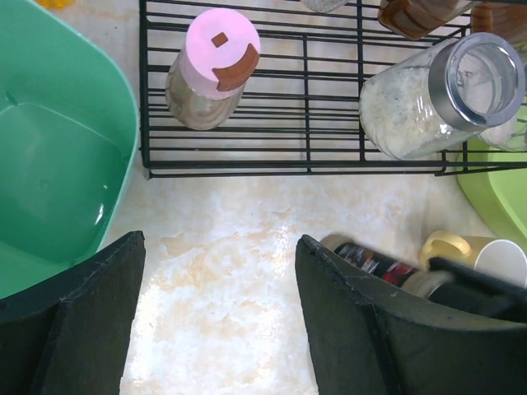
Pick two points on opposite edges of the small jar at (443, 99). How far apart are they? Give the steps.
Real size ≈ 7.5 cm
Edge pixels: (422, 51), (462, 141)
Apparent size = √((462 - 422)² + (141 - 51)²) = 98 px
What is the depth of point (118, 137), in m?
0.408
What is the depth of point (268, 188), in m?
0.481
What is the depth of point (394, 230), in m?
0.515
